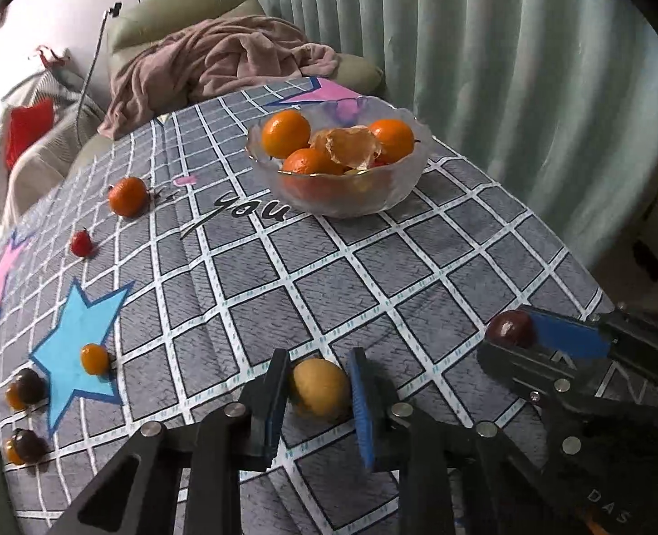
1. Tell me how far it is between the spot at pixel (x=306, y=393) and the blanket at (x=225, y=60).
(A) 83.4cm
(B) 167.0cm
(C) 334.2cm
A
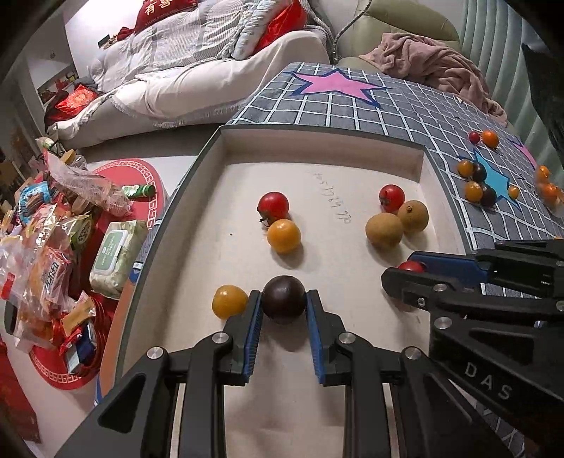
2. Tell me how far it is between the yellow tomato at (x=230, y=301) and the shallow white tray at (x=317, y=135).
(A) 28.8cm
(B) 8.9cm
(C) 16.0cm
C
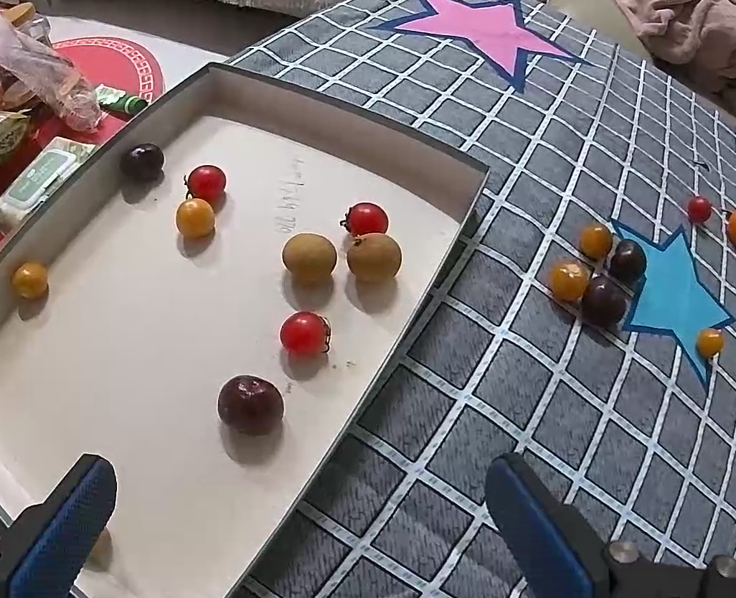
3. Tell me how far it is between the shallow white tray at (x=138, y=417) and the dark plum at (x=251, y=405).
(A) 11.0cm
(B) 3.5cm
(C) 2.0cm
(D) 6.2cm
D
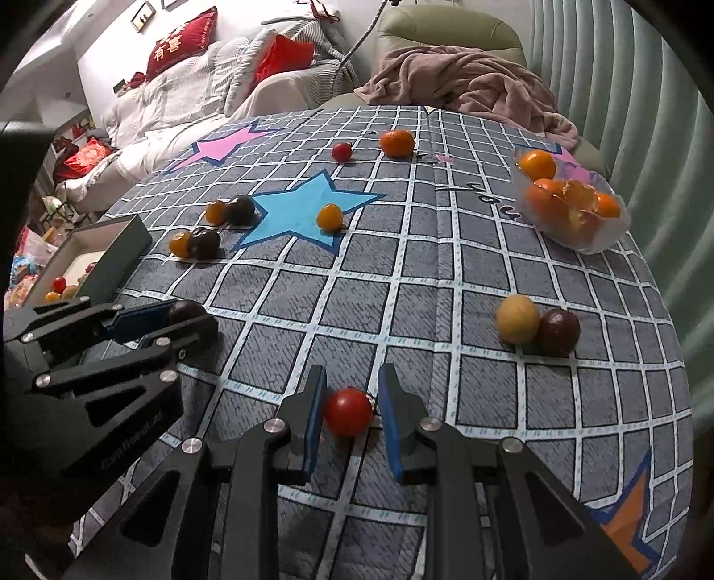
4. Tell me how far it is between the red cherry tomato at (x=348, y=411) and the spot at pixel (x=370, y=399).
2.1cm
